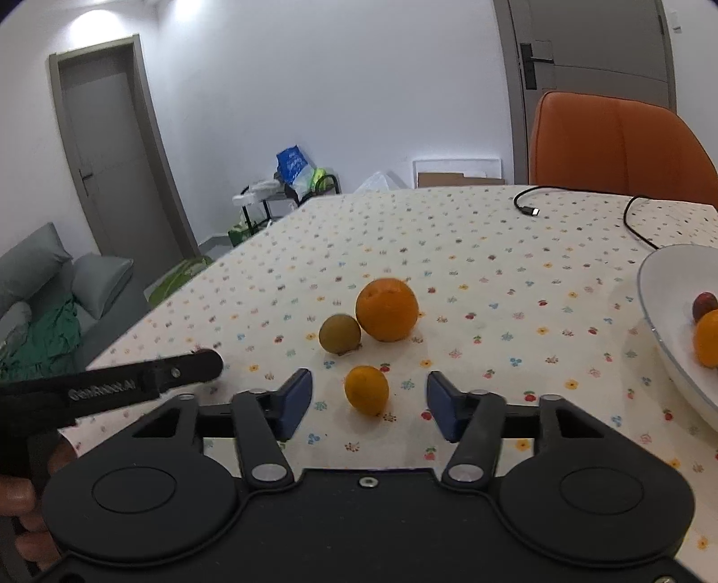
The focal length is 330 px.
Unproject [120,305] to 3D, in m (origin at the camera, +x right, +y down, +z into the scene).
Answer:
(-1.101, 0.036, 1.187)

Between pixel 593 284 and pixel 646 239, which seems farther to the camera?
pixel 646 239

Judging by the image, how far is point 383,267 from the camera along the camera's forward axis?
306mm

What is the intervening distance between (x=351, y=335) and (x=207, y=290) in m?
0.207

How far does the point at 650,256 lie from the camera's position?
0.176 meters

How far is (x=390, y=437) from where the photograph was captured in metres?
0.158

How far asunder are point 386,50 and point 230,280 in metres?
1.565

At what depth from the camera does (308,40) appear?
4.595ft

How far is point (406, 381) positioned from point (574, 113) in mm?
580

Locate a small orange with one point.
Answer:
(367, 389)

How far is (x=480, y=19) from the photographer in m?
1.068

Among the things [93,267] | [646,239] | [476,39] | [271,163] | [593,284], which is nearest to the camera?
[593,284]

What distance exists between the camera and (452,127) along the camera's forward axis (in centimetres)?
144.8

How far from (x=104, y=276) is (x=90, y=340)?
295mm

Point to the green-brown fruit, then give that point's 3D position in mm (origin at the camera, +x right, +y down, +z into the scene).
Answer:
(340, 333), at (-18, 23, 211)

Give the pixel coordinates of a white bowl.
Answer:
(664,314)

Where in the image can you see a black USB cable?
(530, 209)

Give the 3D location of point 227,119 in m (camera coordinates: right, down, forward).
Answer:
(-0.955, -1.191, 1.881)

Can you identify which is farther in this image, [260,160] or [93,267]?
[260,160]

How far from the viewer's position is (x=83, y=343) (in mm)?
1043

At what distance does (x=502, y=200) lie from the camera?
406 mm

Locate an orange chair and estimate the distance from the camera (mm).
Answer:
[619, 144], 460 mm
